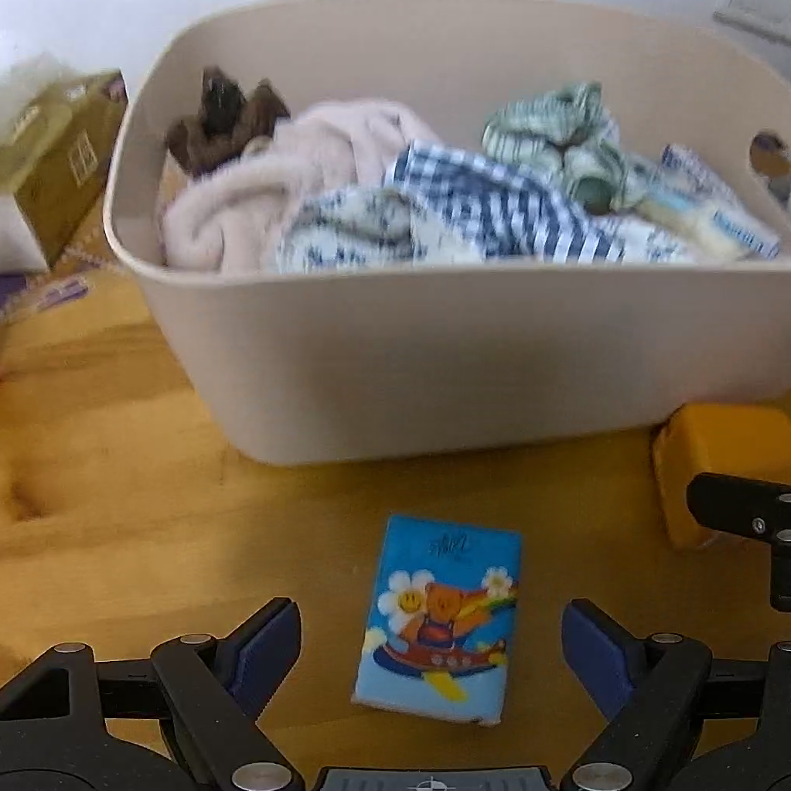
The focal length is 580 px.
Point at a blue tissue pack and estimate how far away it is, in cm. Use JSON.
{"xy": [436, 647], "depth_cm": 18.3}
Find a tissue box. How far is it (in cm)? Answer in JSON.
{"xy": [15, 214], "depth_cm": 22.4}
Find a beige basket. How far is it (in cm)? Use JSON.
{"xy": [389, 361], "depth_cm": 15.1}
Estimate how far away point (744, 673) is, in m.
0.08
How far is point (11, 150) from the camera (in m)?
0.22
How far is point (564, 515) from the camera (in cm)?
22.5
